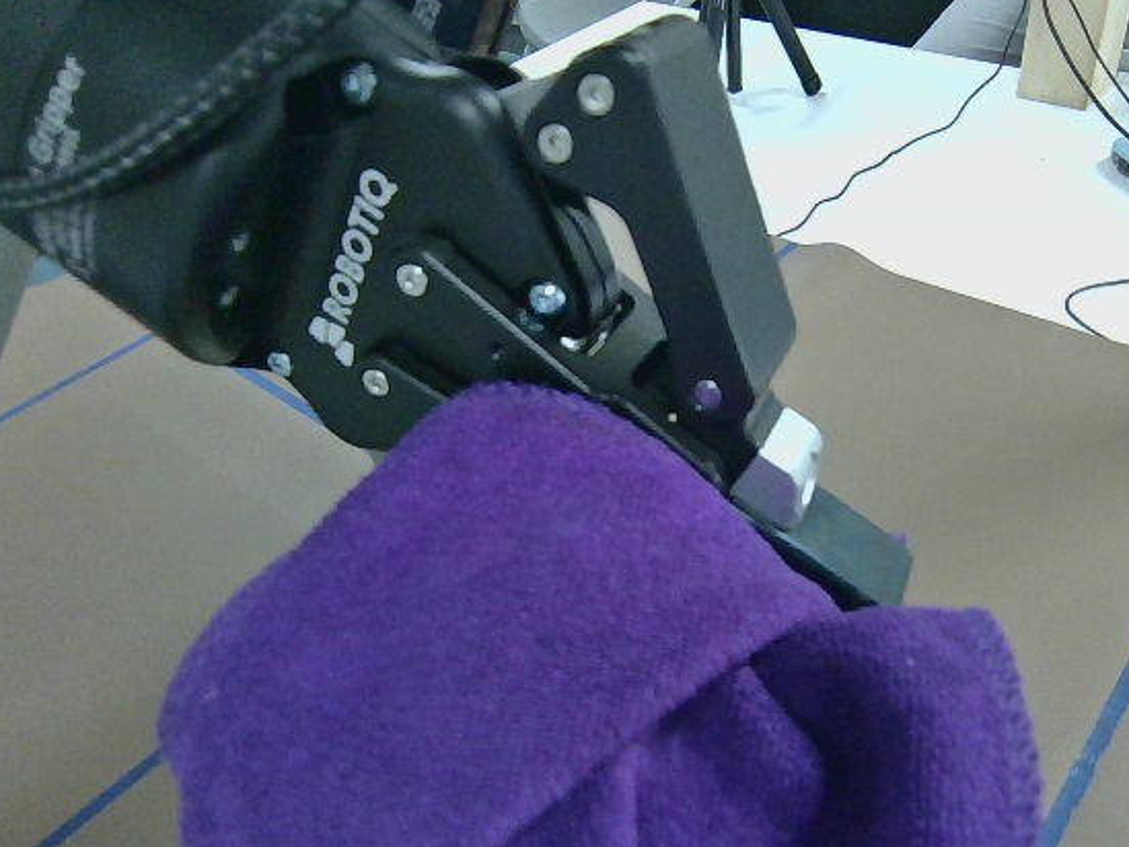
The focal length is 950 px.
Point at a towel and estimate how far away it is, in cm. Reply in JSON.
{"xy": [529, 724], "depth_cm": 11.9}
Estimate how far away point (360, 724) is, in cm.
12.2
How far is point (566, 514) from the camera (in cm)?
13.8
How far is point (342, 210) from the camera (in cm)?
17.1
